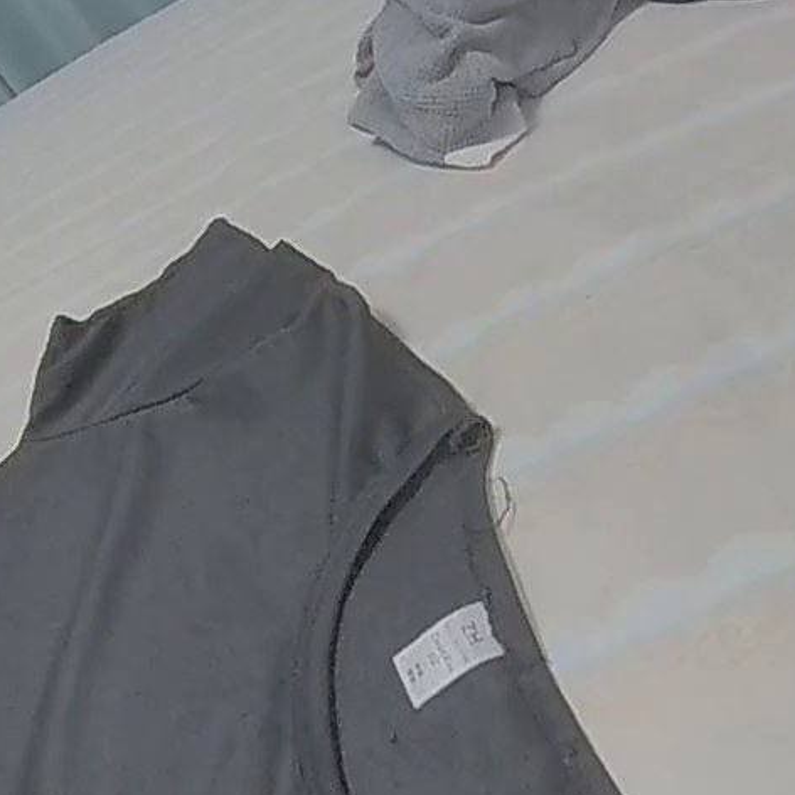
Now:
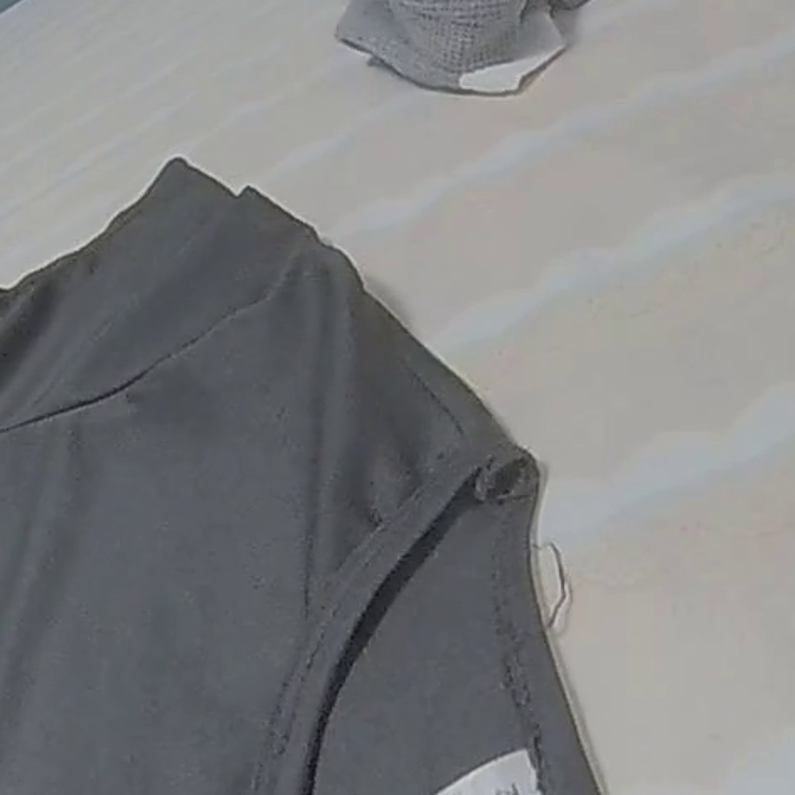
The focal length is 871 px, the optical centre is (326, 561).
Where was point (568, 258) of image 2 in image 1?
[520, 290]
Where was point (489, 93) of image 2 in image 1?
[467, 168]
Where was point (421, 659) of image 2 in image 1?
[411, 555]
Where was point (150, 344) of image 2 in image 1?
[206, 360]
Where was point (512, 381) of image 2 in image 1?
[477, 375]
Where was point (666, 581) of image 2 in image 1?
[577, 497]
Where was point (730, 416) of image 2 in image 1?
[625, 391]
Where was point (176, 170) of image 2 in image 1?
[219, 229]
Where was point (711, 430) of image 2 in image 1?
[612, 401]
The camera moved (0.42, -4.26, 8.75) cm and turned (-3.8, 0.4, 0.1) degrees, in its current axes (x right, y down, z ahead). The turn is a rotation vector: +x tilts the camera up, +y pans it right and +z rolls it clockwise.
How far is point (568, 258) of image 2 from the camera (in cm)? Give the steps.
Same point in image 1: (520, 290)
Lens distortion: too large to triangulate
Estimated depth: about 24.8 cm
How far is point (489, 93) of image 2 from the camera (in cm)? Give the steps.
Same point in image 1: (467, 168)
Lens distortion: too large to triangulate
Estimated depth: about 32.3 cm
